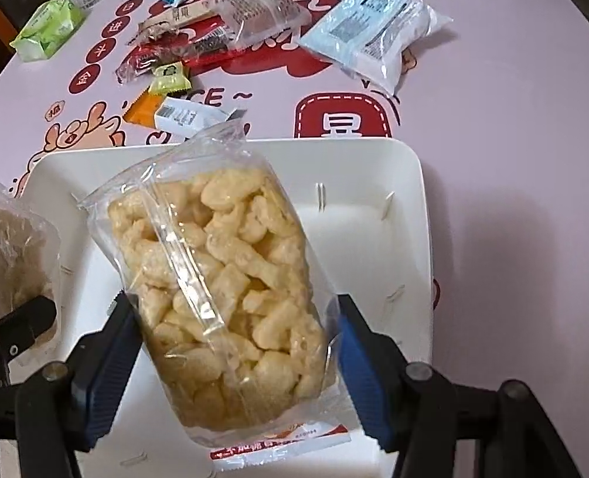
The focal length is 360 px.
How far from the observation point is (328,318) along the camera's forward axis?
10.5 cm

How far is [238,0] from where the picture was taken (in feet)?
1.256

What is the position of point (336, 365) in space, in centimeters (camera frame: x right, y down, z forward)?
(1.3, 3.8, 10.3)

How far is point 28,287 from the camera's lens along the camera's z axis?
133 millimetres

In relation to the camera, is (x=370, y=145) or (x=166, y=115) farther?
(x=166, y=115)

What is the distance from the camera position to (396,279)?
262 mm

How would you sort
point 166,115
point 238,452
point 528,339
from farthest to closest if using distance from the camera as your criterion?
point 166,115 > point 528,339 > point 238,452

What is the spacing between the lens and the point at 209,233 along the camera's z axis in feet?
0.333

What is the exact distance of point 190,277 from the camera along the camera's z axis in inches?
3.88

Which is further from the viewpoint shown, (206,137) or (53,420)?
(206,137)

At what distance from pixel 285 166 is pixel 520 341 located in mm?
237

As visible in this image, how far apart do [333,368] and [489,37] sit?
0.474 meters

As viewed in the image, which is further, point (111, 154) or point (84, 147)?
point (84, 147)

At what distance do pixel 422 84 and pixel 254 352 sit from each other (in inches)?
13.89

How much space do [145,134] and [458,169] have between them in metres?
0.327

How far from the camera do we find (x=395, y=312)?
9.96 inches

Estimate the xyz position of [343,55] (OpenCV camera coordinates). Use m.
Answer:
(0.059, -0.193, 0.347)

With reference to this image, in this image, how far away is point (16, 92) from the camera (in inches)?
17.60

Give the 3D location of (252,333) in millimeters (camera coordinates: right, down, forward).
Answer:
(-11, 27, 99)

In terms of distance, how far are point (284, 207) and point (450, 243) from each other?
0.219 metres

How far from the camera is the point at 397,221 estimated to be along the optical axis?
26.5cm

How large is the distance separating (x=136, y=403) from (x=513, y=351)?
30.6 centimetres

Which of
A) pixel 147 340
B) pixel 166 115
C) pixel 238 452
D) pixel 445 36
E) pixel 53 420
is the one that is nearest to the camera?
pixel 53 420
